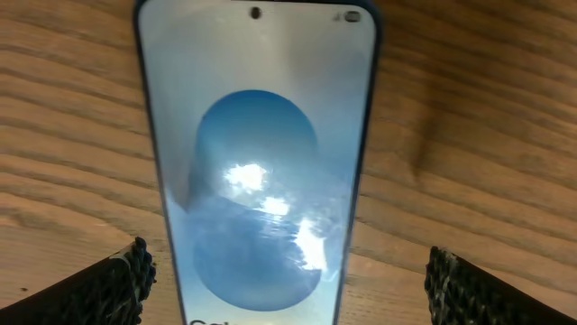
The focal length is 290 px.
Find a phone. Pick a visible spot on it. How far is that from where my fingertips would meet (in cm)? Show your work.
Where the fingertips would meet: at (288, 266), depth ≈ 9.5 cm
Phone: at (259, 67), depth ≈ 9.1 cm
Forward = object depth − fingertip depth = 9.1 − 9.5 = -0.4 cm
Right of the fingertips ≈ -0.9 cm
Down from the fingertips ≈ -6.3 cm
Distance = √(forward² + right² + down²) = √((-0.4)² + (-0.9)² + (-6.3)²) = 6.4 cm
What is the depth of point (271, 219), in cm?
11.5
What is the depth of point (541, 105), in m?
0.10
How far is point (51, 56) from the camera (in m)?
0.10
